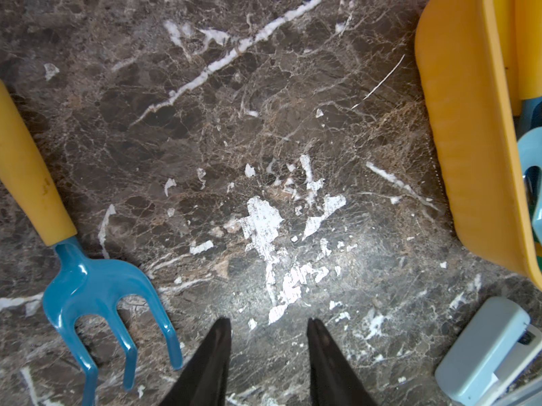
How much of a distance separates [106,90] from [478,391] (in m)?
0.389

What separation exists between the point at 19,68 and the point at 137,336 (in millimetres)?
194

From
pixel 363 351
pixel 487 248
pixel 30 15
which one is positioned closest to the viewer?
pixel 30 15

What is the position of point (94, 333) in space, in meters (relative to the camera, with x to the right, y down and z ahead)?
(-0.136, 0.094, 0.173)

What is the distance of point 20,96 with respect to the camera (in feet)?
0.485

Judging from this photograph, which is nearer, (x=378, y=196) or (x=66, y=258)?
(x=66, y=258)

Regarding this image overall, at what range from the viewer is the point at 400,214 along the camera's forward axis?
0.685 feet

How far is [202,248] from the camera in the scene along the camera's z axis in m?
0.180

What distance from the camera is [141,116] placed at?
16.2cm

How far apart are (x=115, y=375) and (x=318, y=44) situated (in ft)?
0.960

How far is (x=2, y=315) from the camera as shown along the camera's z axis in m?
0.161

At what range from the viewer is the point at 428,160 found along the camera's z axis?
8.18 inches

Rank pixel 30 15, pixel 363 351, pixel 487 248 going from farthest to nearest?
pixel 363 351, pixel 487 248, pixel 30 15

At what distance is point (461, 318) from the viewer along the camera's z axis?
0.774ft

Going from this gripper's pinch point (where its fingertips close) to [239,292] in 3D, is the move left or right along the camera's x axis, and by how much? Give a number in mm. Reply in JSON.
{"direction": "left", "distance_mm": 26}

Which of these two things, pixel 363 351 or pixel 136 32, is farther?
pixel 363 351

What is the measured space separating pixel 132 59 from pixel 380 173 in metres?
0.209

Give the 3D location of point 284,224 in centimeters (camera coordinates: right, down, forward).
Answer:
(1.1, 1.7, 19.0)

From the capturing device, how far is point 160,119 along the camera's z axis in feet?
0.539

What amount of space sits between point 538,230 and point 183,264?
293 mm

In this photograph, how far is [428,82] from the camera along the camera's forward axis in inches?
7.21

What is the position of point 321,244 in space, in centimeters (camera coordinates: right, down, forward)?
(4.4, 3.4, 19.8)

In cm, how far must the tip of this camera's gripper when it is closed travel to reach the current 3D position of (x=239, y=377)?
14.2

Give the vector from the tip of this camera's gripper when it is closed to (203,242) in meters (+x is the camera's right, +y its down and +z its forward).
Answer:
(-0.052, -0.021, 0.084)

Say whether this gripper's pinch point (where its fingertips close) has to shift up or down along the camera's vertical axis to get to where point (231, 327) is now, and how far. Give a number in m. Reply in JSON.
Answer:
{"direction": "down", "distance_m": 0.048}

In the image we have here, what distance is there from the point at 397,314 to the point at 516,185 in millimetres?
139

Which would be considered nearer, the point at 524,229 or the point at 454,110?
the point at 524,229
